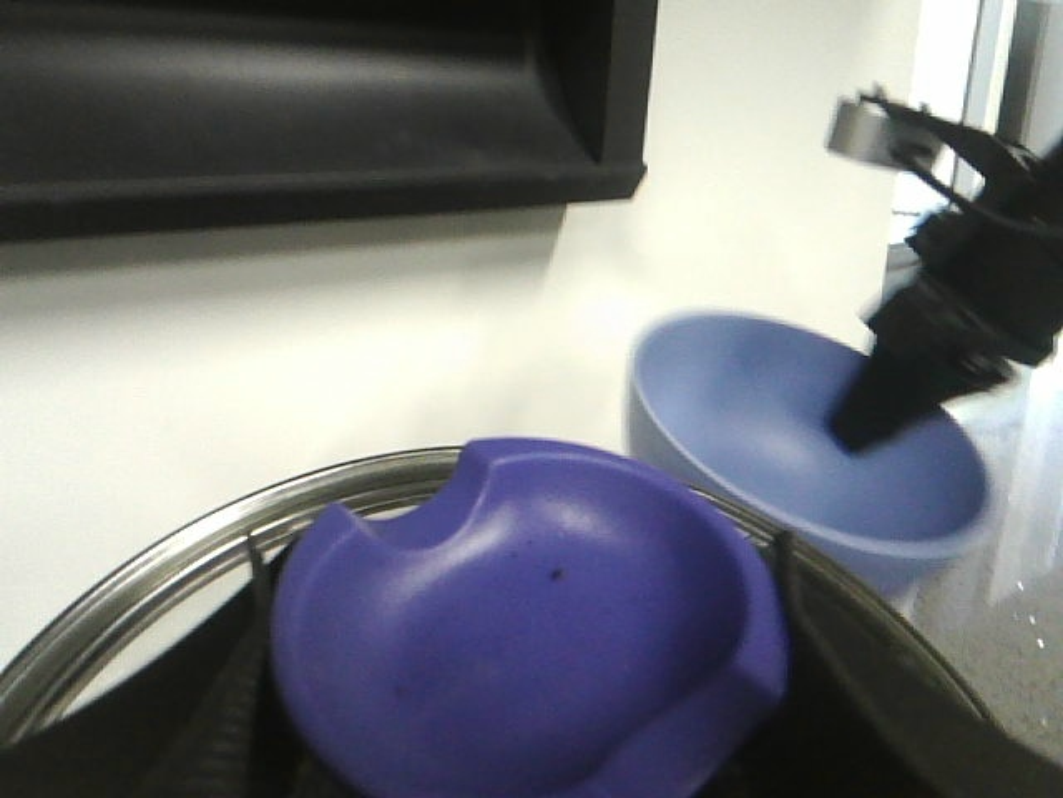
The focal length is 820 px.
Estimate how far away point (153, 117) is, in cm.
36.7
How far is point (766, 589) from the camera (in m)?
0.09
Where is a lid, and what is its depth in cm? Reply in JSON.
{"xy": [532, 632], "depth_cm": 9.3}
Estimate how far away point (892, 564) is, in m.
0.26
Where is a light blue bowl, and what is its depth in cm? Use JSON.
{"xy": [781, 433], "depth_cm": 37.9}
